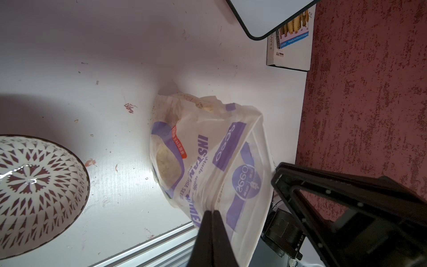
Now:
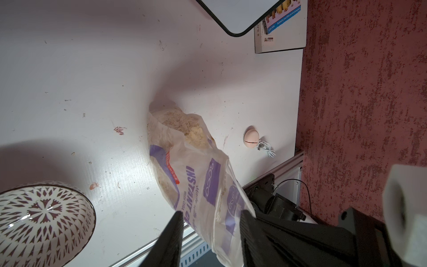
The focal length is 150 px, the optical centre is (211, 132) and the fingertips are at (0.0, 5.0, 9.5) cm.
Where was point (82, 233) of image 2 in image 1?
[67, 212]
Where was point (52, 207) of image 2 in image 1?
[38, 176]
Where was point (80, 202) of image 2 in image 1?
[72, 176]
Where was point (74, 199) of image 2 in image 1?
[66, 172]
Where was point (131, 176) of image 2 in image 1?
[131, 160]
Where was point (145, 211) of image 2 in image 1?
[138, 205]
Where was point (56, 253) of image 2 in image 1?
[31, 232]
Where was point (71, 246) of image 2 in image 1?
[51, 226]
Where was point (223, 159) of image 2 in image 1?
[252, 117]
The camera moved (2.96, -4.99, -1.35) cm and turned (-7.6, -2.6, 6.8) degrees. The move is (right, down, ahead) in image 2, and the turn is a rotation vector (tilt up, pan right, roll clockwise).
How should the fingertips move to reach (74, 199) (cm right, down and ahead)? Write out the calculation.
In image 1: (66, 172)
Lens distortion: small
Without the rotation = (66, 172) rotated by (7.6, 2.6, -6.8) degrees = (87, 165)
Disparity in y = 165 - 199 = -34 px
Pixels from centre = 165 - 132 = 33 px
Depth = (focal length × move down - pixels from centre × move ahead) / disparity = (150 × (-4.99) - 33 × (-1.35)) / (-34) = (-748.5 - (-44.55)) / (-34) = -703.95 / (-34) = 20.7 cm
Right of the camera ≈ -19.0 cm
Down from the camera ≈ 8.7 cm
Offset = (right, down, depth) - fingertips = (-19.0, 8.7, 20.7) - (0.0, 5.0, 9.5) = (-19.0, 3.7, 11.2) cm
Between the fingers? no
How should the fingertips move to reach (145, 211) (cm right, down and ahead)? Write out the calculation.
In image 1: (138, 205)
Lens distortion: small
Without the rotation = (138, 205) rotated by (7.6, 2.6, -6.8) degrees = (157, 188)
Disparity in y = 188 - 211 = -23 px
Pixels from centre = 188 - 132 = 56 px
Depth = (focal length × move down - pixels from centre × move ahead) / disparity = (150 × (-4.99) - 56 × (-1.35)) / (-23) = (-748.5 - (-75.6)) / (-23) = -672.9 / (-23) = 29.3 cm
Right of the camera ≈ -13.0 cm
Down from the camera ≈ 14.4 cm
Offset = (right, down, depth) - fingertips = (-13.0, 14.4, 29.3) - (0.0, 5.0, 9.5) = (-13.0, 9.4, 19.8) cm
Between the fingers? no
